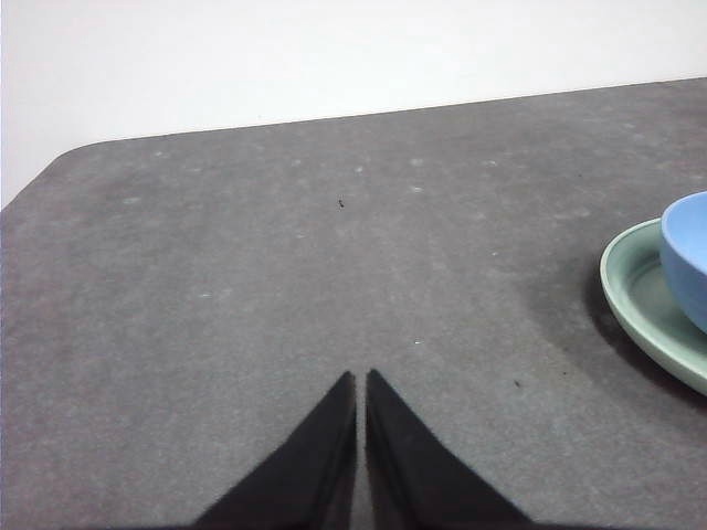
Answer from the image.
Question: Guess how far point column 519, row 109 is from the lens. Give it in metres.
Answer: 0.672

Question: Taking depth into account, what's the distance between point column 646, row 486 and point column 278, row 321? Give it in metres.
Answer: 0.220

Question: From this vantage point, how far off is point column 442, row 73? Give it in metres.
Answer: 0.687

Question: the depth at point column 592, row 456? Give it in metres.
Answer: 0.234

